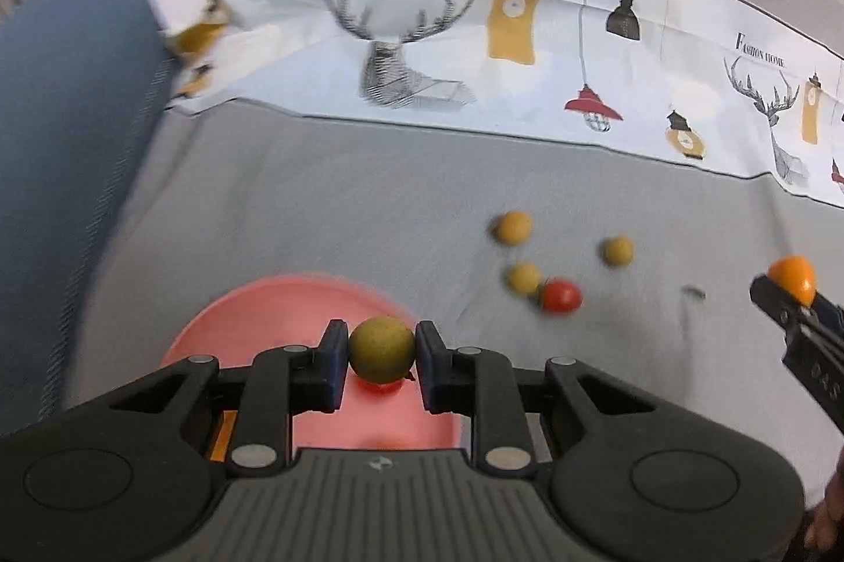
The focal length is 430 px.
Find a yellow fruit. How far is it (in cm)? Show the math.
Location: (381, 347)
Edges: (381, 316), (381, 384)
Size in the image = 384 - 316 = 68 px
Physical size: about 2.1 cm
Distance from the camera = focal length * physical size / size in the image = 430 * 2.1 / 68 = 13.3 cm
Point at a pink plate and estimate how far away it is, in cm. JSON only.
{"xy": [277, 310], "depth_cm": 29.4}
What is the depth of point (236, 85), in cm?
43.3
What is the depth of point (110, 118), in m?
0.316
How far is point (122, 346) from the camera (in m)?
0.260
